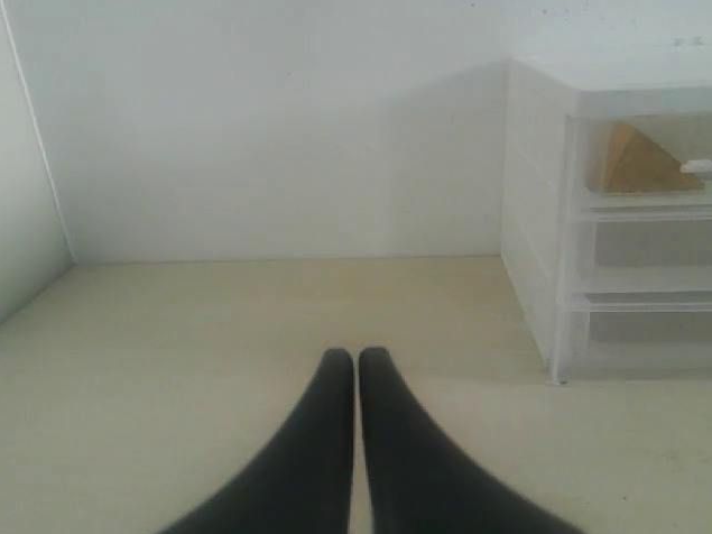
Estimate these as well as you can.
The spot at (637,162) to the side wall at (20,201), how far? Tell me briefly.
approx 25.7 inches
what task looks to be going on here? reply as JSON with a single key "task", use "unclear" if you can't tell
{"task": "unclear"}
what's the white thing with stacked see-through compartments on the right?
It's a small plastic drawer unit.
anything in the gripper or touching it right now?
no, nothing
The spot at (637,162) — depth? Tell me briefly.
The spot at (637,162) sits about 15.6 inches away.
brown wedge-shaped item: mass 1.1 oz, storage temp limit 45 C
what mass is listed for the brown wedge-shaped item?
1.1 oz
